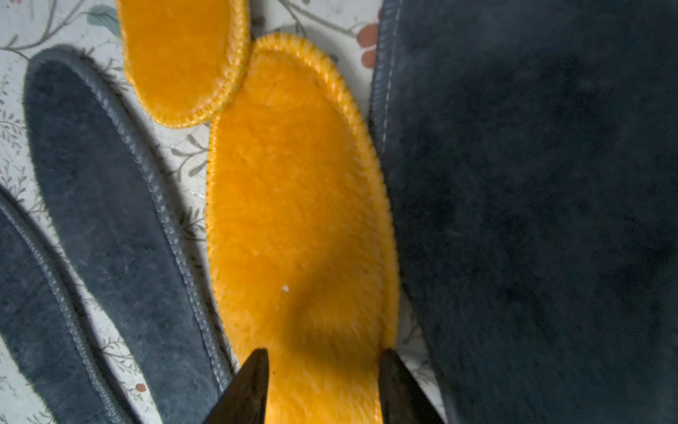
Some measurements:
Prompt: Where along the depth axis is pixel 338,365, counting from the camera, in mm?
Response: 96 millimetres

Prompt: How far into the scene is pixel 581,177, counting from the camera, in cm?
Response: 7.1 centimetres

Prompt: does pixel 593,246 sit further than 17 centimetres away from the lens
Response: no

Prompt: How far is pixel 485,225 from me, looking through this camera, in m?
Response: 0.079 metres

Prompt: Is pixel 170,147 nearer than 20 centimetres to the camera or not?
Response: yes

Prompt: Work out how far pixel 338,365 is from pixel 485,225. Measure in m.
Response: 0.065 metres

